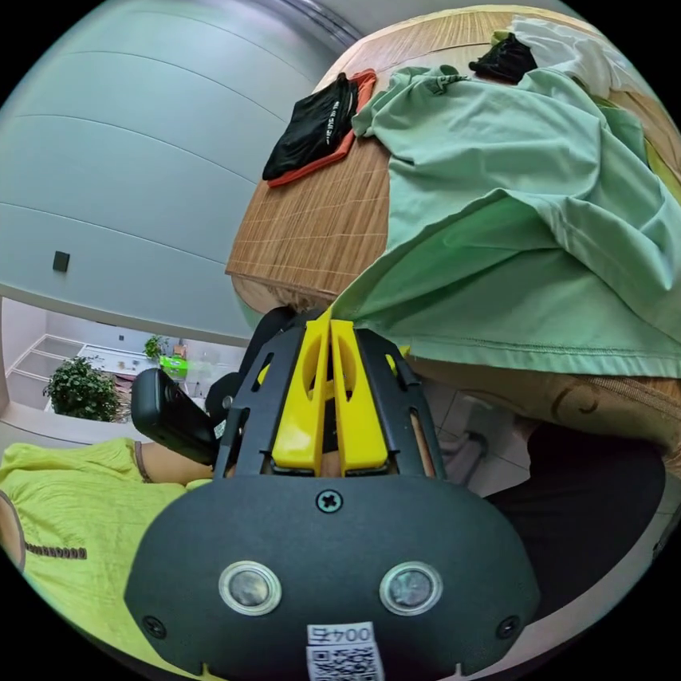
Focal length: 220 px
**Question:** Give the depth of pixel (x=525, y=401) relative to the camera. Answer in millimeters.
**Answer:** 205

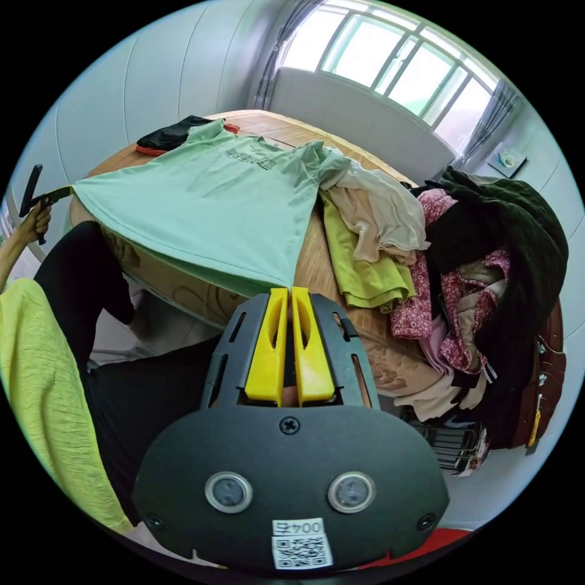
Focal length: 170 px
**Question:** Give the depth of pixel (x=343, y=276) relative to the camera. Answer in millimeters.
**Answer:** 374

